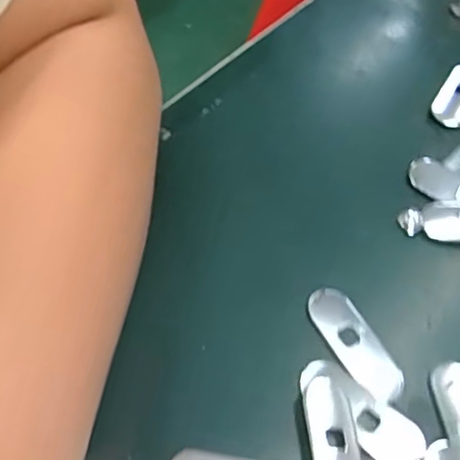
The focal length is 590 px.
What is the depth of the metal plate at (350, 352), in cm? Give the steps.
Edges: (315, 290), (395, 400)
Physical size ≈ 5.4 cm
Size in the image = sqrt((395 - 315)^2 + (400 - 290)^2) = 136 px
Depth = focal length * physical size / size in the image = 590 * 5.4 / 136 = 23.4 cm
